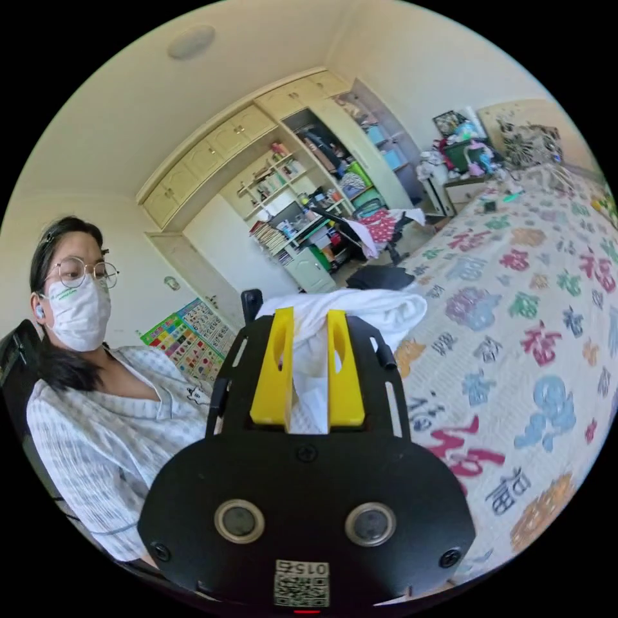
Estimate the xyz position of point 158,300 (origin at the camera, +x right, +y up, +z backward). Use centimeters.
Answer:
(-136.1, 11.6, -127.9)

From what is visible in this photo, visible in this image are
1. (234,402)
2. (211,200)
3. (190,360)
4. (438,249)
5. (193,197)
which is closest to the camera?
(234,402)

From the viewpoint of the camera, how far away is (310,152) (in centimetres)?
174.7

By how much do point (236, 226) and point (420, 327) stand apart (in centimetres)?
281.7

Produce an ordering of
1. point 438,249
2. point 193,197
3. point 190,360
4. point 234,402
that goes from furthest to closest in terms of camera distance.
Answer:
point 193,197 → point 190,360 → point 438,249 → point 234,402

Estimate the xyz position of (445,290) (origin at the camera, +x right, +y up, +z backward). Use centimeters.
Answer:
(50.5, 8.7, -56.3)

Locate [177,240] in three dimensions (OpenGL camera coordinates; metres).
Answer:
(-1.973, 1.083, -2.119)

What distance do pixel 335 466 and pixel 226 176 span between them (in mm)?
3031

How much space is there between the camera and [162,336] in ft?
3.659

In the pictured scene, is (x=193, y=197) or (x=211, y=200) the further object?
(x=211, y=200)

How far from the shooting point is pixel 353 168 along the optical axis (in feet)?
6.354

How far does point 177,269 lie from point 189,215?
1.036 metres

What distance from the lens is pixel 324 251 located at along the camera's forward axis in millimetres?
2576

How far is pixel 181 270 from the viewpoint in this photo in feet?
6.045

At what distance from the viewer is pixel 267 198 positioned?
227.8 centimetres

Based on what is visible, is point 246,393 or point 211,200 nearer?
point 246,393

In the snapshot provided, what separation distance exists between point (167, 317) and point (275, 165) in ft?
7.930

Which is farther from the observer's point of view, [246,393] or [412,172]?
[412,172]

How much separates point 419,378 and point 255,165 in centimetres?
314.8

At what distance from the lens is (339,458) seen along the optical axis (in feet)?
0.141

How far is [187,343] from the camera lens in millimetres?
1339

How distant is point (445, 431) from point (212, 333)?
2.001 m

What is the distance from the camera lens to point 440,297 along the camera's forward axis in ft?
1.842
